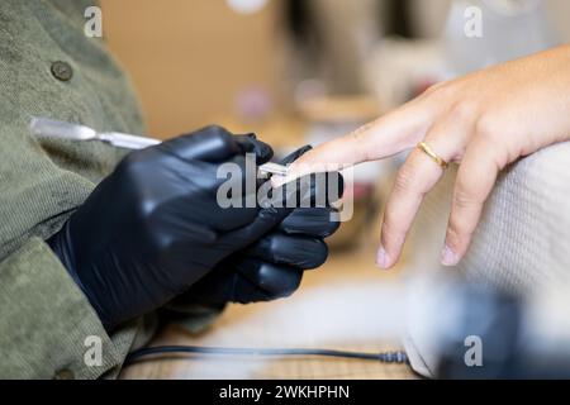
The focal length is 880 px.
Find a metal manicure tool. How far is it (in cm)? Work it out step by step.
Position in the image: (115, 139)
Edge pixels: (29, 124), (285, 172)
Apparent size = sqrt((285 - 29)^2 + (172 - 124)^2) = 260 px
Real size ≈ 14.0 cm
Depth = focal length * real size / apparent size = 880 * 14.0 / 260 = 47.4 cm
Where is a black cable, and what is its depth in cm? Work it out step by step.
Position in the image: (264, 353)
Edge pixels: (127, 356), (405, 356)
Apparent size = 405 - 127 = 278 px
Real size ≈ 16.9 cm
Depth = focal length * real size / apparent size = 880 * 16.9 / 278 = 53.5 cm
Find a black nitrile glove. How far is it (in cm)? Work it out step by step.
Position in the image: (160, 225)
Edge pixels: (81, 286), (264, 144)
Apparent size = sqrt((264 - 81)^2 + (286 - 144)^2) = 232 px
Real size ≈ 11.4 cm
Depth = focal length * real size / apparent size = 880 * 11.4 / 232 = 43.2 cm
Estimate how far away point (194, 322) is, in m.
0.57
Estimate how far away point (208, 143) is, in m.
0.43
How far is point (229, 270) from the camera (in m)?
0.54
